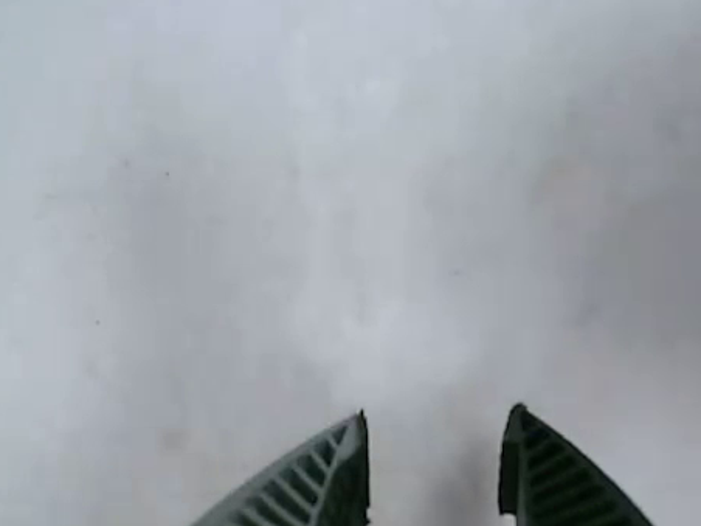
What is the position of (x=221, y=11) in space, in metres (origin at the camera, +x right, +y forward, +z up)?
(-0.034, 0.191, 0.065)

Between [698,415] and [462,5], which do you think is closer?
[698,415]

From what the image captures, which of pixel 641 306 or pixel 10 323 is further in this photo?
pixel 10 323

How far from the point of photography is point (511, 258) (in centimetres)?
14.6

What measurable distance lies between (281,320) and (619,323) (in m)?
0.074

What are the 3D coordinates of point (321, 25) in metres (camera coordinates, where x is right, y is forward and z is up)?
(-0.007, 0.179, 0.059)

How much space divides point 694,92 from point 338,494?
0.350ft

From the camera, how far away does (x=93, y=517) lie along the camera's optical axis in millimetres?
165

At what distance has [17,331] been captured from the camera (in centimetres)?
18.7

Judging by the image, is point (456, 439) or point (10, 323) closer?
point (456, 439)

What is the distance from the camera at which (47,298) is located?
0.611ft

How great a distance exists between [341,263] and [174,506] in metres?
0.066

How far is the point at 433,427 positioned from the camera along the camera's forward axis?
0.142 m

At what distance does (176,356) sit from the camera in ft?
0.553

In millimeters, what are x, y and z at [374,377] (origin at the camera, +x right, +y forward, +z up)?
(5, 150, -25)

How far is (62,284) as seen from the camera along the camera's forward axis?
186mm

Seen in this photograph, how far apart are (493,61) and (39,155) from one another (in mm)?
124

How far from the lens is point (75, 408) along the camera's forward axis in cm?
17.5

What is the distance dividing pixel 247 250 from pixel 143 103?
0.054 m

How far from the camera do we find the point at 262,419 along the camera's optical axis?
156 millimetres

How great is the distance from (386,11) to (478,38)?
0.082 feet
